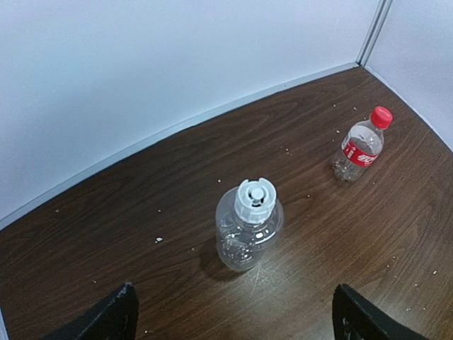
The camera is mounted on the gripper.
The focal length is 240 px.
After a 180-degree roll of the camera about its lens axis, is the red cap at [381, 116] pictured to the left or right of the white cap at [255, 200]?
Left.
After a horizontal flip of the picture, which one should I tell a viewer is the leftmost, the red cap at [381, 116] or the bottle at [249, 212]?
The red cap.
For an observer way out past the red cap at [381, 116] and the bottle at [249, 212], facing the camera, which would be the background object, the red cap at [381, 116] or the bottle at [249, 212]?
The bottle.
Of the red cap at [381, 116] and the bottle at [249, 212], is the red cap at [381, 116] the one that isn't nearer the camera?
Yes.
